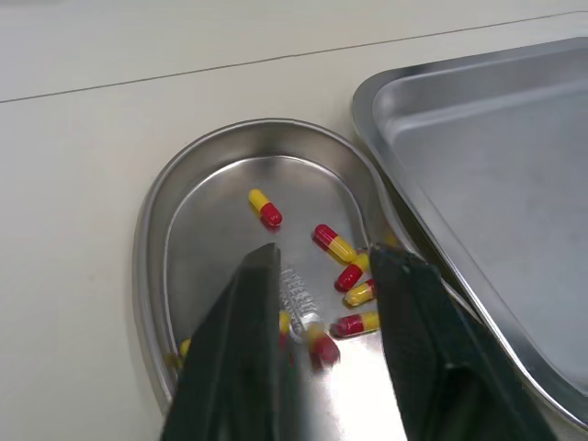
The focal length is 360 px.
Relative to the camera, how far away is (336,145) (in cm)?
17.9

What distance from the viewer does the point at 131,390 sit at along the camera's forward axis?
0.400ft

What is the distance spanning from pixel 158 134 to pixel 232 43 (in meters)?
0.099

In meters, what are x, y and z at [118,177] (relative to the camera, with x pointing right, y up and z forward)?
(-0.087, 0.020, 0.175)

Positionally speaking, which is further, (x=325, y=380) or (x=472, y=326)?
(x=325, y=380)

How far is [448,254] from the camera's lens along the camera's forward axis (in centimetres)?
14.6

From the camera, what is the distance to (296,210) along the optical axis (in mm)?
172

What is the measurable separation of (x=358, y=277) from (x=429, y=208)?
43 mm

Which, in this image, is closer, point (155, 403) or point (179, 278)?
point (155, 403)

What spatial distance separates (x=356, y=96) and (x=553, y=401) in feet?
0.518

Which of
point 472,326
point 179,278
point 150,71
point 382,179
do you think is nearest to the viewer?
point 472,326

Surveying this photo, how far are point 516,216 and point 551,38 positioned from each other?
8.18 inches

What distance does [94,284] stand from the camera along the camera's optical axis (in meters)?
0.143

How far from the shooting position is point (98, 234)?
0.156 m

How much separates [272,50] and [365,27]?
84mm

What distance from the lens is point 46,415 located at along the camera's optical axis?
115 mm

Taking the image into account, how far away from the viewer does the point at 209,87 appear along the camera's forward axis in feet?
0.725

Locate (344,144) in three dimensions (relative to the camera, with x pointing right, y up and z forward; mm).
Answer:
(24, 37, 179)

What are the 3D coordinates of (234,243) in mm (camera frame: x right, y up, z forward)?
(-27, -11, 162)

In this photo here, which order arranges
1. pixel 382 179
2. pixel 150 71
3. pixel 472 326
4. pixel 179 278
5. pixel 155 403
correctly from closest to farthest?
pixel 472 326 → pixel 155 403 → pixel 179 278 → pixel 382 179 → pixel 150 71

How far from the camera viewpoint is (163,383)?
11.3 centimetres

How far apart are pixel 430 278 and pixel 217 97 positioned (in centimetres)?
18.1

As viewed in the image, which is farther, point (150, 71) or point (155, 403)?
point (150, 71)
